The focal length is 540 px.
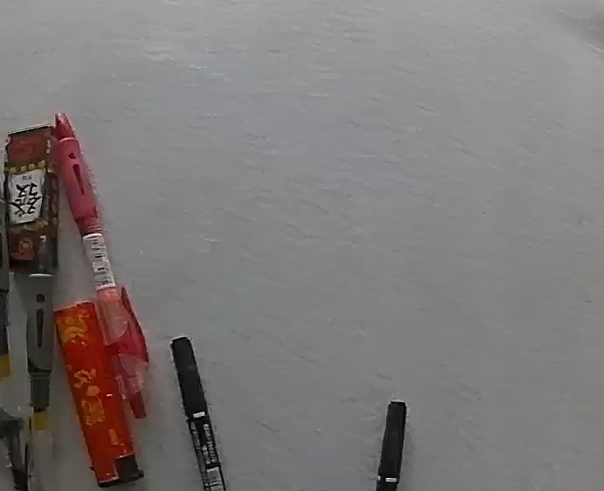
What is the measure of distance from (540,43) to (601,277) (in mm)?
135

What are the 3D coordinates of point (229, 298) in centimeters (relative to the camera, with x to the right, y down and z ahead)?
(-3.0, 2.2, 22.2)

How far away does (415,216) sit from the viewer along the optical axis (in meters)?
0.244

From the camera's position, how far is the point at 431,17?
10.74 inches

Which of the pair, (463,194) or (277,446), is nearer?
(277,446)

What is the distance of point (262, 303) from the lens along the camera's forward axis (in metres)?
0.224

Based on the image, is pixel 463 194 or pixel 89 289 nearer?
pixel 89 289

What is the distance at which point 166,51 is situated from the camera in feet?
0.806

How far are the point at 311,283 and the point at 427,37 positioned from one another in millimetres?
149

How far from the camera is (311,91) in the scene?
250 mm

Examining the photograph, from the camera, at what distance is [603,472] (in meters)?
0.234

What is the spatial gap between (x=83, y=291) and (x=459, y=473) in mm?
185

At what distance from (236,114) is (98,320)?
0.363ft

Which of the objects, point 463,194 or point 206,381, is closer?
point 206,381

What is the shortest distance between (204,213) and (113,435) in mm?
101

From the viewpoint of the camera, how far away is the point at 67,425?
0.199 metres

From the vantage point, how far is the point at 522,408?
0.763 ft

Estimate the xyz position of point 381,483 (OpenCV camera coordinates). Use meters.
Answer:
(0.038, 0.098, 0.213)

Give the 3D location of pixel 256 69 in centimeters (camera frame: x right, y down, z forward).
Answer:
(-1.8, -8.4, 24.9)

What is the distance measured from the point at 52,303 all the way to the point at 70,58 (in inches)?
4.84

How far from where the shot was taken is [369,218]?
0.786 ft
